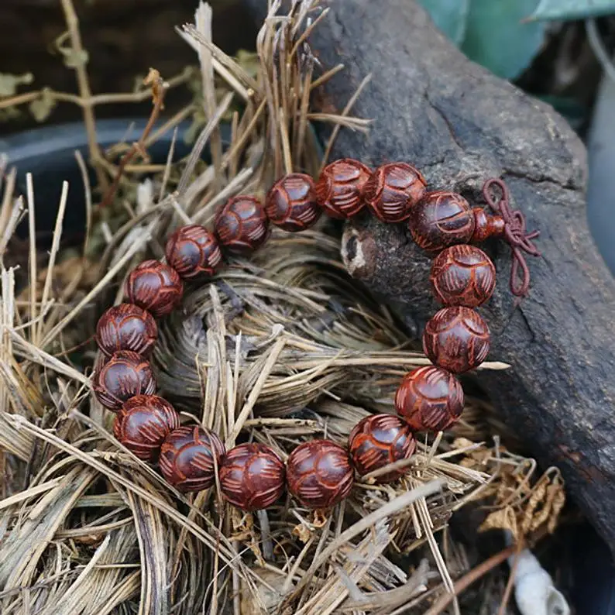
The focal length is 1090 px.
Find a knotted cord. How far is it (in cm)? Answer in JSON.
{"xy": [513, 235], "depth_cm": 21.0}
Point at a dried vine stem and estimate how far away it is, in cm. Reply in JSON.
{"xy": [142, 141], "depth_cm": 23.9}
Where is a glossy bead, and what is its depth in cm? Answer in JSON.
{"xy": [252, 476], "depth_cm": 19.5}
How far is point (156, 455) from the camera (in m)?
0.203
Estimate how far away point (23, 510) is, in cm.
20.2
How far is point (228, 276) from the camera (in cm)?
22.9
